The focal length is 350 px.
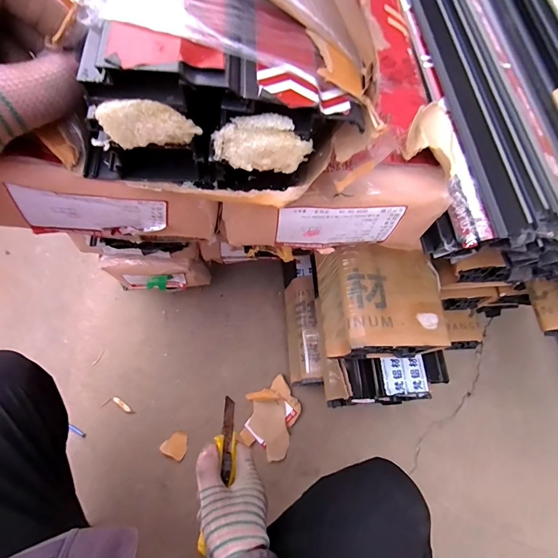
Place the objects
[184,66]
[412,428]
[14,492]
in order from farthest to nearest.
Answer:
[412,428], [14,492], [184,66]

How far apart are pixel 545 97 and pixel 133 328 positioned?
31.47 inches

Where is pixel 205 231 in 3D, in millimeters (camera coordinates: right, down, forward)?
(-61, -40, 298)

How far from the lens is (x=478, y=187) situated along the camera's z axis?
33.5 cm

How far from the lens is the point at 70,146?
0.708 feet

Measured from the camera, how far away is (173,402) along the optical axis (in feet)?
2.402

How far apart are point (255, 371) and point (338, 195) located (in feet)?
1.859

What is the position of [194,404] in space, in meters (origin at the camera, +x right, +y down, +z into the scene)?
(-0.175, 0.259, 0.731)

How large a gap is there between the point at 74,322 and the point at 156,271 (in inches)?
13.02

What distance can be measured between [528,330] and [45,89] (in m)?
0.925

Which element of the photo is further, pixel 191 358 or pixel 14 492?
pixel 191 358

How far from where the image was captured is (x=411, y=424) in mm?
738

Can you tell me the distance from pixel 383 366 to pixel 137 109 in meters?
0.451

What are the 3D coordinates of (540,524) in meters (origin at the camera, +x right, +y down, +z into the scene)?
(0.509, 0.477, 0.689)

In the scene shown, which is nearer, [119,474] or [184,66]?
[184,66]

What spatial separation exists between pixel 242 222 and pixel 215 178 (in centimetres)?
5.8

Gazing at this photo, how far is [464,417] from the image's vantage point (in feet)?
2.460

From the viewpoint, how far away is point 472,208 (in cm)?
33.0

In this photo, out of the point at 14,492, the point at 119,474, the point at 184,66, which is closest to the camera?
the point at 184,66

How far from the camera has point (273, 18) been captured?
191mm

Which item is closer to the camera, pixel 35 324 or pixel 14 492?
pixel 14 492

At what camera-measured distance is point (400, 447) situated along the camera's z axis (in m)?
0.723

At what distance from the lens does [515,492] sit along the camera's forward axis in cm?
71.1
